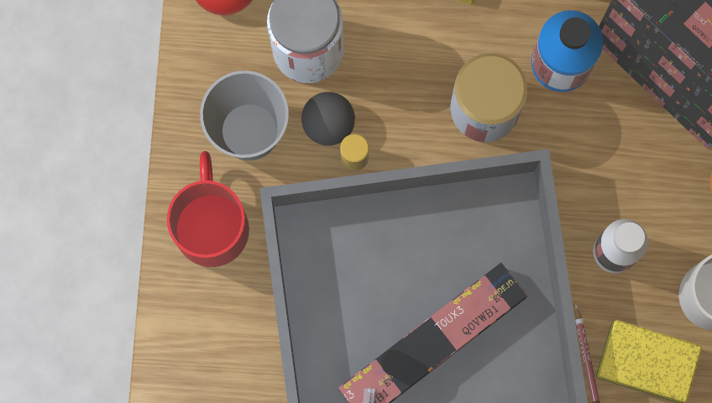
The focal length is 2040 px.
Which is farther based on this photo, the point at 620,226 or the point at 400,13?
the point at 400,13

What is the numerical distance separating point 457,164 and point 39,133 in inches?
41.22

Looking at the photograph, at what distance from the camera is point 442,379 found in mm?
2139

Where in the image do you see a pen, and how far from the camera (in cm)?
(587, 358), 213.7 cm

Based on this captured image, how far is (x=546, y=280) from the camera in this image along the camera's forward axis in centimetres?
215.4

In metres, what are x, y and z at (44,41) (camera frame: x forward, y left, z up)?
(2.997, 0.457, 0.235)

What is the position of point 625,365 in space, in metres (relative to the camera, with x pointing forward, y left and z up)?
(2.109, -0.279, -0.169)

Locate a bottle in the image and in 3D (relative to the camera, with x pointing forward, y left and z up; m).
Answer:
[567, 50], at (2.067, -0.213, 0.152)

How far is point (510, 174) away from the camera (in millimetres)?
2165

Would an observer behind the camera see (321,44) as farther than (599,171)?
No

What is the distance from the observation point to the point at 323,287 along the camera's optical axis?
2.153 metres

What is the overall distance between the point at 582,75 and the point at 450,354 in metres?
0.319

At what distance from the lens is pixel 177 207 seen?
6.964 ft

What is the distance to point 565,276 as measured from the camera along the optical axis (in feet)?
6.830

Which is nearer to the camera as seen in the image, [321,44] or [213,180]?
[321,44]

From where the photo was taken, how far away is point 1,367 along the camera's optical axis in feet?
9.609

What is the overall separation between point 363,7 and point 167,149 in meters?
0.260

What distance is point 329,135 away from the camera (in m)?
2.132

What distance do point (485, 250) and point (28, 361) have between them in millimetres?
997
